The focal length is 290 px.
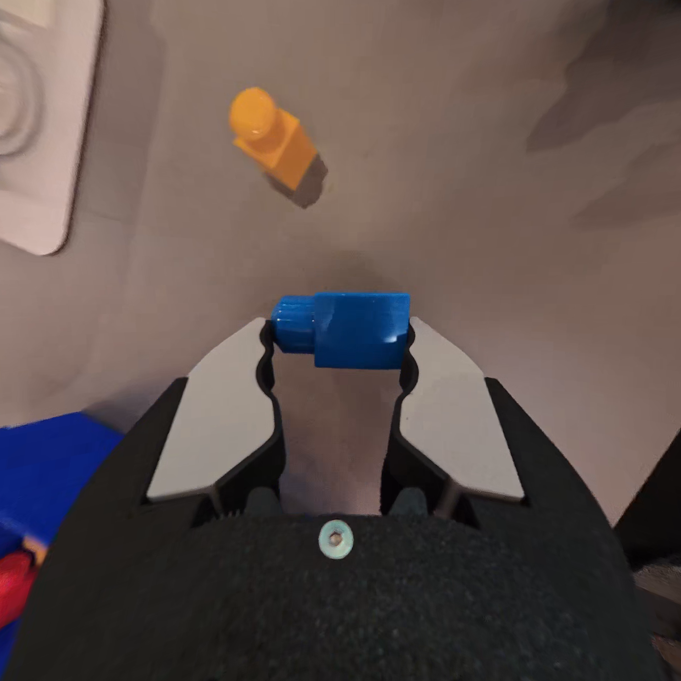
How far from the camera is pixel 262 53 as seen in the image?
20.1 cm

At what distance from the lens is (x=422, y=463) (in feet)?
0.216

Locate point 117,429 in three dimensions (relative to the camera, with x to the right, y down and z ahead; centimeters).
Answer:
(-21.3, 8.5, 27.2)

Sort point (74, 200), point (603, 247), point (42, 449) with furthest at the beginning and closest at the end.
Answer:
point (74, 200) > point (42, 449) > point (603, 247)

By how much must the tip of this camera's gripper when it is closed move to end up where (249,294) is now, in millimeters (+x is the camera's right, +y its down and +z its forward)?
(-71, -27, 83)

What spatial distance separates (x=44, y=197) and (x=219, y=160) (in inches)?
6.70

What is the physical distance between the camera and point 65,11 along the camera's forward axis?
0.734 feet

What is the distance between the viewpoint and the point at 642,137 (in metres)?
0.163

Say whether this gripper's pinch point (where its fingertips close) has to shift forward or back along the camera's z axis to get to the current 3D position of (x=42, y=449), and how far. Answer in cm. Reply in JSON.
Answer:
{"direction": "forward", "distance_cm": 7.6}

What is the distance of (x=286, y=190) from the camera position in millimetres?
210

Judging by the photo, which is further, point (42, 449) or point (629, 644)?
point (42, 449)

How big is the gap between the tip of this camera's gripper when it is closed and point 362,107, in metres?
0.156

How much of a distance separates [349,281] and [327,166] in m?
0.081

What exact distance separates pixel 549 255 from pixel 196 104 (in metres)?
0.274

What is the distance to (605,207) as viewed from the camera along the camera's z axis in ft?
0.561

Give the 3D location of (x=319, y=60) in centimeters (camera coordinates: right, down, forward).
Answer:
(-1.4, -19.1, 19.4)

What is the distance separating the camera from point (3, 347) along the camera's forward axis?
289 millimetres

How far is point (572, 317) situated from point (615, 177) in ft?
0.276

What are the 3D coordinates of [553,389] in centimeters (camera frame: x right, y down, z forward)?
(14.2, 3.3, 19.0)

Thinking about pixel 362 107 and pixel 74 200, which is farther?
pixel 74 200

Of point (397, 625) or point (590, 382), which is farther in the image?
point (590, 382)

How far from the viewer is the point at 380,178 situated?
0.642 feet

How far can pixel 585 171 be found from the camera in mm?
171

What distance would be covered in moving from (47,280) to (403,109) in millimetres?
338

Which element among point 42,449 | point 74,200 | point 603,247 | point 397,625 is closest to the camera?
point 397,625

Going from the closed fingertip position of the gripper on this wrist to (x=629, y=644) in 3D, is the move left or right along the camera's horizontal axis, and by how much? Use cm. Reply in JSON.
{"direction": "right", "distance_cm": 4.3}

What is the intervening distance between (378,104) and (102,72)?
0.227 m
